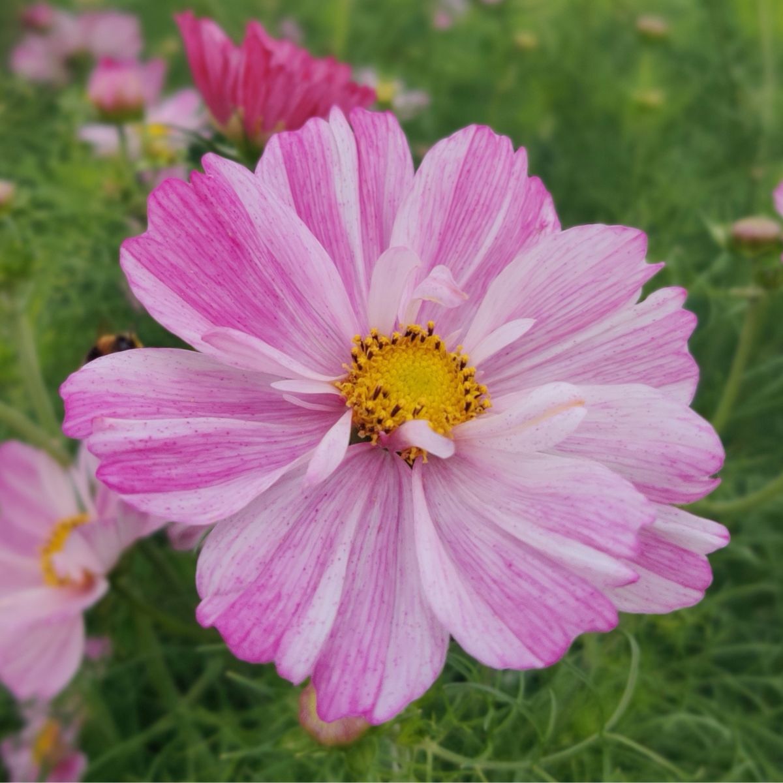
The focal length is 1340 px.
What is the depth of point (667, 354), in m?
0.162
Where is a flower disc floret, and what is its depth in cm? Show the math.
Location: (410, 382)
Opposite edges: (337, 382), (486, 388)
Span in the image = √((486 - 337)² + (388 - 382)²) = 149 px
Real span ≈ 1.9 cm
Depth = focal length · real span / span in the image = 1340 · 1.9 / 149 = 17.1 cm
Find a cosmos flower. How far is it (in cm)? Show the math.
Location: (404, 410)
Opposite edges: (122, 265), (710, 575)
Span in the image = √((710 - 122)² + (575 - 265)²) = 665 px
Real span ≈ 7.8 cm
Depth = focal length · real span / span in the image = 1340 · 7.8 / 665 = 15.7 cm
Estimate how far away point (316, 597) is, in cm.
14.9
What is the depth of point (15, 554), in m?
0.214
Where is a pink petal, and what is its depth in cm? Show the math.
Location: (380, 614)
Opposite edges: (371, 721), (397, 459)
Span in the image = √((397 - 371)² + (721 - 459)²) = 263 px
Real span ≈ 3.0 cm
Depth = focal length · real span / span in the image = 1340 · 3.0 / 263 = 15.3 cm
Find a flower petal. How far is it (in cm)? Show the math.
Location: (238, 267)
Opposite edges: (149, 211), (348, 338)
Span in the image = √((348 - 149)² + (338 - 211)²) = 236 px
Real span ≈ 2.8 cm
Depth = focal length · real span / span in the image = 1340 · 2.8 / 236 = 15.9 cm
